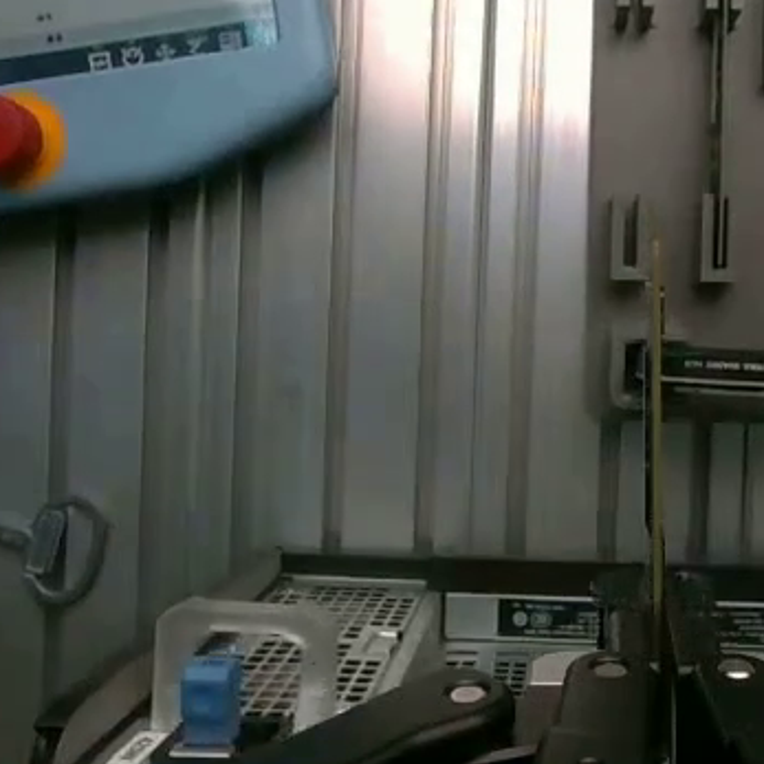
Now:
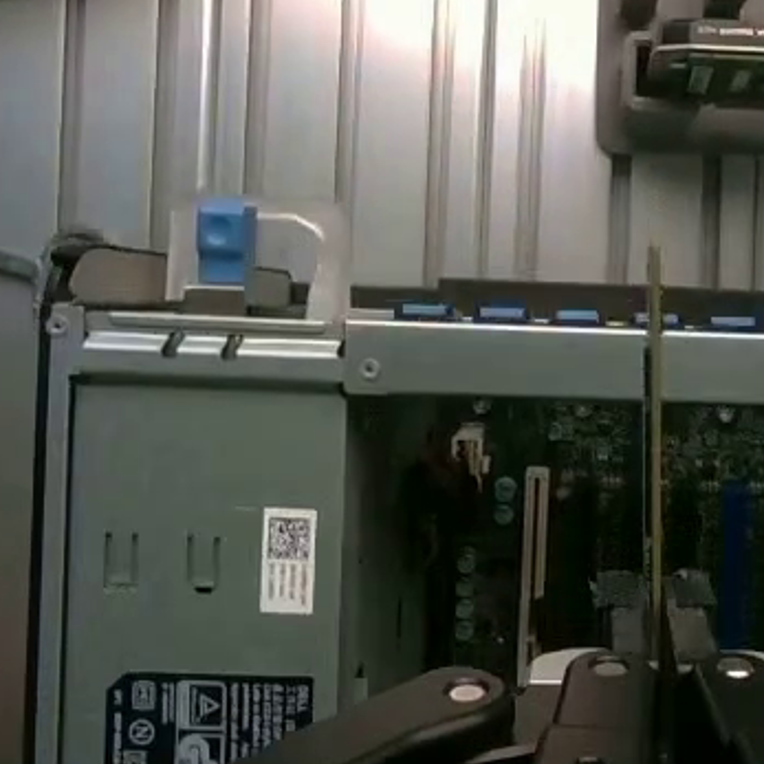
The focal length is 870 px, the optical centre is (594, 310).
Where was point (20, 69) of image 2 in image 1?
[11, 335]
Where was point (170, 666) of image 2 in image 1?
out of view
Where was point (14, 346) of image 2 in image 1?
[6, 612]
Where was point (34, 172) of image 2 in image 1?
[25, 439]
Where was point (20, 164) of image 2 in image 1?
[11, 430]
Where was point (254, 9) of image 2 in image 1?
[243, 274]
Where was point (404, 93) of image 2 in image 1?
[394, 353]
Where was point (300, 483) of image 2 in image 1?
out of view
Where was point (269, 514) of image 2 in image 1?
out of view
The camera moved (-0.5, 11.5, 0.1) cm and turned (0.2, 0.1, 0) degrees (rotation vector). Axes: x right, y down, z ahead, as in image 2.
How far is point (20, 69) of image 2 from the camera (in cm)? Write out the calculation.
Same point in image 1: (11, 335)
Lens distortion: too large to triangulate
Depth by eye ≈ 36.7 cm
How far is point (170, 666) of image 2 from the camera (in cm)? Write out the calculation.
Same point in image 1: out of view, so can't triangulate
Depth by eye ≈ 21.0 cm
